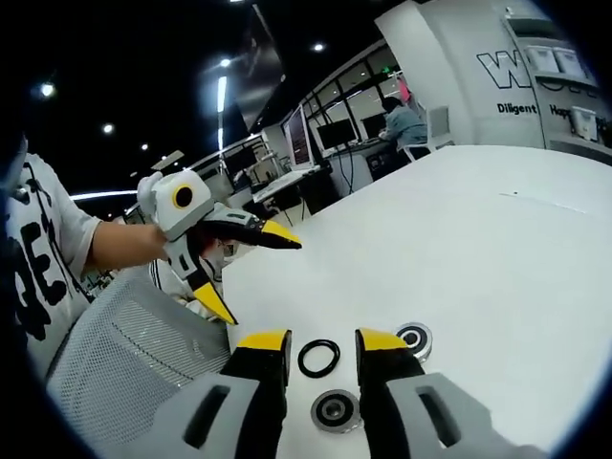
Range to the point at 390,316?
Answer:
Close to 8.0 inches.
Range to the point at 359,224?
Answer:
Close to 17.3 inches.
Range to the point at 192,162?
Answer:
Close to 172.0 inches.
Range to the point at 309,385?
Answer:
Close to 6.4 inches.
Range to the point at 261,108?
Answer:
Close to 25.9 inches.
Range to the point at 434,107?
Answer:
Close to 51.0 inches.
